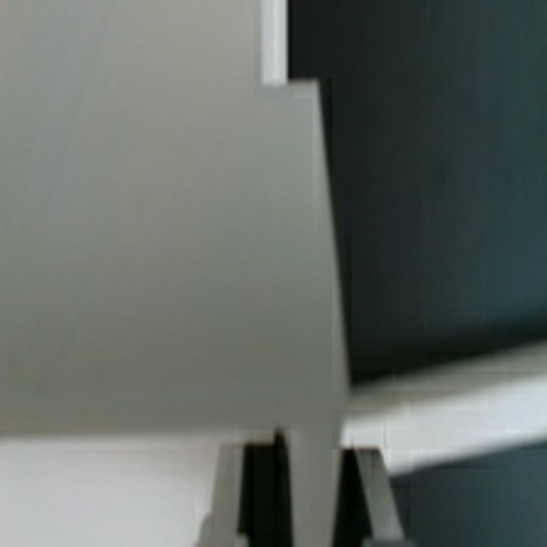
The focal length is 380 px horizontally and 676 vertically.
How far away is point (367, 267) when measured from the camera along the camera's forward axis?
0.828 ft

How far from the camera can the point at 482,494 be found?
27.0 cm

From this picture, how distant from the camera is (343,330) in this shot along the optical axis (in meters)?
0.218

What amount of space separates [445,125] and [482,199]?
0.036 metres

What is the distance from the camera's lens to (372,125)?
0.243m

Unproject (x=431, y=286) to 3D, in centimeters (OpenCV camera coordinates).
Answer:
(10.1, 0.7, 25.3)

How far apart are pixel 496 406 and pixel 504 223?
66 mm

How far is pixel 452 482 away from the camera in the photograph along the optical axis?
0.269m

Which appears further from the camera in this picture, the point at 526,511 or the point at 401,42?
the point at 526,511

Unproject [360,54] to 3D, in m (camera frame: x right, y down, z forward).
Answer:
(0.051, -0.074, 0.238)

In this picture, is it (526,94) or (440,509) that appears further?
(440,509)

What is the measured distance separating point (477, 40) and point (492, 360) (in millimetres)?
115

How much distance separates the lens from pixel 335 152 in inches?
9.62

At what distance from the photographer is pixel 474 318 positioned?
25.5 centimetres

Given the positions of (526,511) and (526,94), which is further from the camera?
(526,511)

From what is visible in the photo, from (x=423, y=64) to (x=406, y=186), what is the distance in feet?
0.140

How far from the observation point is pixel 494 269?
252mm

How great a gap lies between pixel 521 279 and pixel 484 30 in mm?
93

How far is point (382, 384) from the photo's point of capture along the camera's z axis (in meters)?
0.258

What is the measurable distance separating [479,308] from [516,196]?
1.80 inches

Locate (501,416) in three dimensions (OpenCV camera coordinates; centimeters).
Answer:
(13.5, 5.0, 23.3)
